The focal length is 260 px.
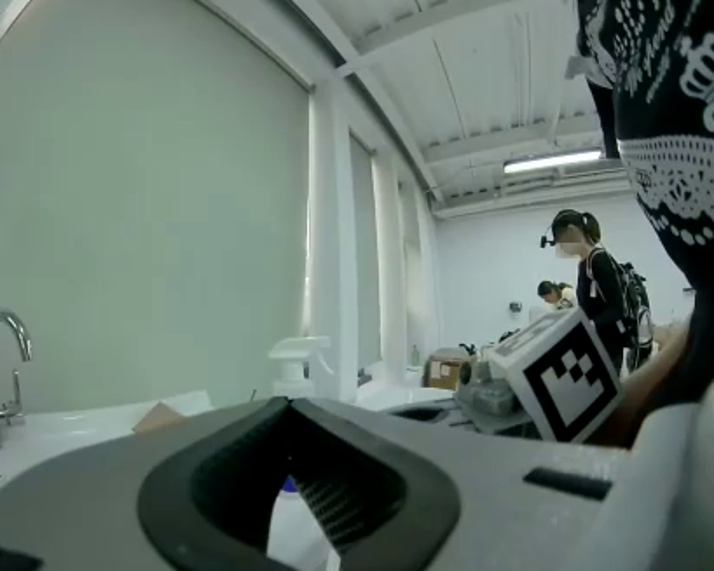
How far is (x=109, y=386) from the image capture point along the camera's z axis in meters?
0.482

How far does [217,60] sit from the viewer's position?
872mm

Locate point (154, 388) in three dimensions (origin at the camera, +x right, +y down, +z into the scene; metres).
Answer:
(-0.600, 0.334, 0.615)

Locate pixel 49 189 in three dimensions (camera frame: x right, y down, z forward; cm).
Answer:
(-74.9, -24.5, 33.9)

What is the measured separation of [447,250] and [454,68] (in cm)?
218.0

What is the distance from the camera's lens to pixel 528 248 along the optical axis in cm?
335.9

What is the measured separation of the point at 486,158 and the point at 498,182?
0.608 meters

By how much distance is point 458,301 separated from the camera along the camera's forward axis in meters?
3.459

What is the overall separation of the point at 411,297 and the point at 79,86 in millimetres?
2950

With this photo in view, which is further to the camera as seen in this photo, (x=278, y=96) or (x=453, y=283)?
(x=453, y=283)

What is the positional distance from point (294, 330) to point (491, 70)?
2.698 meters

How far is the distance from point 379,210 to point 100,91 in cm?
224.4

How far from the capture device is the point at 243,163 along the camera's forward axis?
1.027m

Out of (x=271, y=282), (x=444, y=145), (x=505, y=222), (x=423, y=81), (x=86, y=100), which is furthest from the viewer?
(x=505, y=222)

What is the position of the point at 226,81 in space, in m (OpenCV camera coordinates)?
(-0.568, -0.990, 0.930)

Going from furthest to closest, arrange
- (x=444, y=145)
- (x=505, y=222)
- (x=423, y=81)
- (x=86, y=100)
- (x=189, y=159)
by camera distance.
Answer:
(x=505, y=222) → (x=444, y=145) → (x=423, y=81) → (x=189, y=159) → (x=86, y=100)

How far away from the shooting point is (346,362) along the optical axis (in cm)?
146.1

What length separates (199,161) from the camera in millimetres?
809

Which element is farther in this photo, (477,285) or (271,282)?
(477,285)

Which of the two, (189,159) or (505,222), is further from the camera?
(505,222)

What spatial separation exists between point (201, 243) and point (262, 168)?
0.557 meters

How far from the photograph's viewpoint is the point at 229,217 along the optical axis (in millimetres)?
949

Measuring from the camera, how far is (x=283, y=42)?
1.237 m
